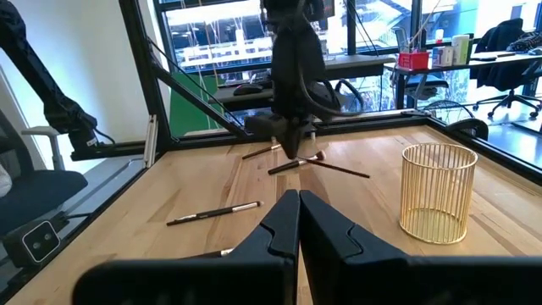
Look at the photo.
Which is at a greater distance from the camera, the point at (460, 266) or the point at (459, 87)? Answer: point at (459, 87)
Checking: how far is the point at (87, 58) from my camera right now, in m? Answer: 2.83
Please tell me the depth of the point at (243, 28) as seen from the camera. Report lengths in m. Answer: 3.22
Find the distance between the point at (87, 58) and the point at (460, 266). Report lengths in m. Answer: 3.57
